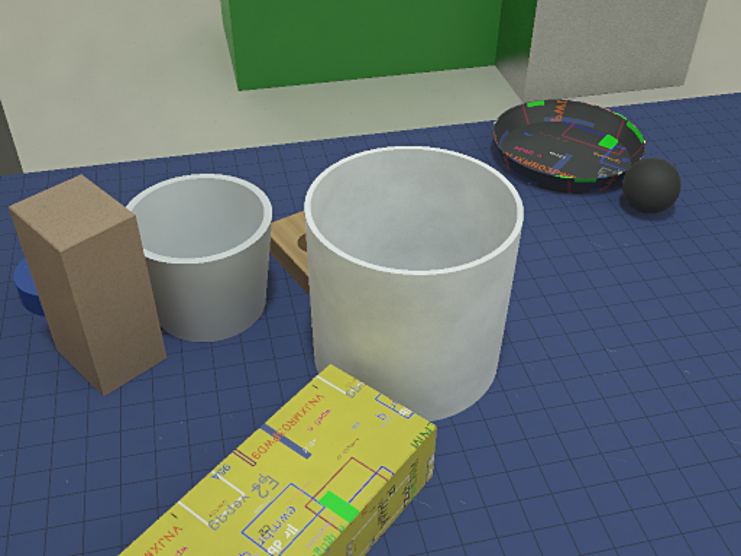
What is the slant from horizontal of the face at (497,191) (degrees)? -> 90°
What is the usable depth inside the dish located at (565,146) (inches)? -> 0.7 inches
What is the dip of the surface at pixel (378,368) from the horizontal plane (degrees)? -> 89°
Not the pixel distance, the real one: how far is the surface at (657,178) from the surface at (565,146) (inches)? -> 4.5 inches
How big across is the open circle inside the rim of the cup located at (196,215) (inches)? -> 3.3 inches
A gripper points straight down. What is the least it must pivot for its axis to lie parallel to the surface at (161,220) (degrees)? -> 7°
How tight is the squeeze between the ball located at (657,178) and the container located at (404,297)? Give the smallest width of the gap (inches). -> 6.7 inches
